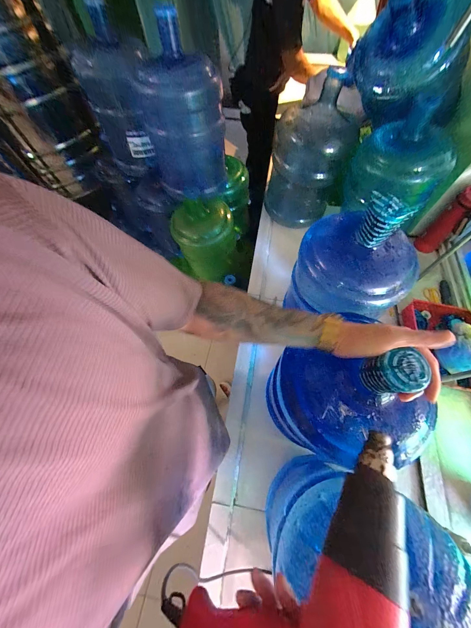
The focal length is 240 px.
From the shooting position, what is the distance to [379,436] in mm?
279

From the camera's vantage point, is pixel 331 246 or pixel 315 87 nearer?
pixel 331 246

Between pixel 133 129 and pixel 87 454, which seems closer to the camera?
pixel 87 454

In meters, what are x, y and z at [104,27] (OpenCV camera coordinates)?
(-0.342, -0.752, 0.563)

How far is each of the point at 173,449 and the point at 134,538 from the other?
0.286ft

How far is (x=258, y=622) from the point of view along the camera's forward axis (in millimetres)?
237

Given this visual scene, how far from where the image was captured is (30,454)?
149 millimetres

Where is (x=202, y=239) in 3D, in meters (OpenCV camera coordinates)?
(-0.127, -0.304, 0.906)

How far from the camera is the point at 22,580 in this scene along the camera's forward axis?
0.504 feet

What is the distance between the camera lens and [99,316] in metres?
0.196

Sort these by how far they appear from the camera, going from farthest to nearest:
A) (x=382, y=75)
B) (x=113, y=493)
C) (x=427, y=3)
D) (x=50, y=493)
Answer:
(x=382, y=75), (x=427, y=3), (x=113, y=493), (x=50, y=493)

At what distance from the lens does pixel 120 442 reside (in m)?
0.215

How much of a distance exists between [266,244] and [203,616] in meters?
0.951

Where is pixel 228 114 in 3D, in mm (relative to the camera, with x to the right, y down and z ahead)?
(-65, -1883, 2059)

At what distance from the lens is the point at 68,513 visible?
17.8cm

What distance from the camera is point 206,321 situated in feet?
1.158

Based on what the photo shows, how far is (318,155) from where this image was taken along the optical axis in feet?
2.421

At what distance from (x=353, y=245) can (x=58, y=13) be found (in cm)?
134.3

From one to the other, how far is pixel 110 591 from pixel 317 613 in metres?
0.165

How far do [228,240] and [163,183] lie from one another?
331mm

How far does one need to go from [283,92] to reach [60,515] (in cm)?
178.5

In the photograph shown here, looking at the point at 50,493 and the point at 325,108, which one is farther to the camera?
the point at 325,108

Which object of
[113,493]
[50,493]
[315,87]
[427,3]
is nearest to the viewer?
[50,493]
